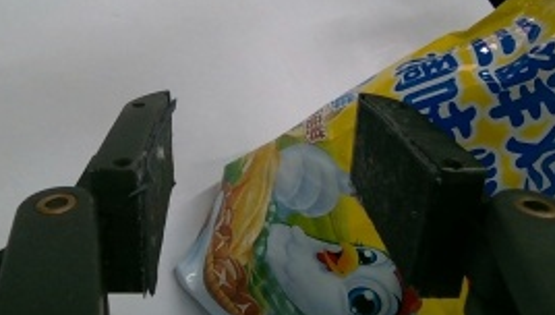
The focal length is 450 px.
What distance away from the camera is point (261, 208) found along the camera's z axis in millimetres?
171

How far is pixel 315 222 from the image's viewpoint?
0.157m

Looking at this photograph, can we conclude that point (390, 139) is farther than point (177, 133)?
No

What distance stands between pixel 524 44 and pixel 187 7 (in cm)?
18.7

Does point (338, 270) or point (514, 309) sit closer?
point (514, 309)

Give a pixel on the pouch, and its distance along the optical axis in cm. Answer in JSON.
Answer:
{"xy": [506, 102], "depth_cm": 13.8}

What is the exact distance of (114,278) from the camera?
7.9cm

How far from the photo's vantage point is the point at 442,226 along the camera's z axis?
8.0 cm

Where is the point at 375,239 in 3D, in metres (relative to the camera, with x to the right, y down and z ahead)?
(0.030, 0.025, 0.150)

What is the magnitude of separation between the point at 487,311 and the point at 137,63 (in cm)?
19.9

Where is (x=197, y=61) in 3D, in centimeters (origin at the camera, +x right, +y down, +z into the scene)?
(-4.7, -5.6, 25.4)

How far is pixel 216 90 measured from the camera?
0.835 feet

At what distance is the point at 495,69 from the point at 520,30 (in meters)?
0.017

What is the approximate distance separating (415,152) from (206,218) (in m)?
0.152

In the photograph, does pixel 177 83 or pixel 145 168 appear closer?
pixel 145 168

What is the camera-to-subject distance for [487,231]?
75mm

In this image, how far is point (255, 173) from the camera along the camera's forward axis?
182 mm

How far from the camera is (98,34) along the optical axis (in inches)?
8.56
